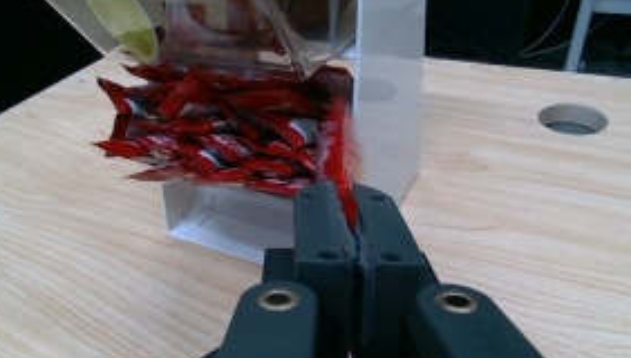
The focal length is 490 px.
Give me the range from the camera to the spot at pixel (412,321). (Unit: centimetres) Return JSON. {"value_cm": 7.4}
Depth of the spot at pixel (397,184) from the viewer? (Unit: centimetres) Return JSON. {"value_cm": 32.0}
which is deeper the spot at pixel (347,32) or the spot at pixel (5,278)
Return JSON. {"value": "spot at pixel (5,278)"}
From the camera, how far is the spot at pixel (432,307)? (Unit: centimetres) Return JSON. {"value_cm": 7.1}
quick q: the spot at pixel (14,258) farther from cam than the spot at pixel (108,34)? Return JSON. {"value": true}
Measure the spot at pixel (347,32) to the spot at pixel (412,321), straight line. (Unit: centimetres) Return JSON. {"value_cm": 17.6}
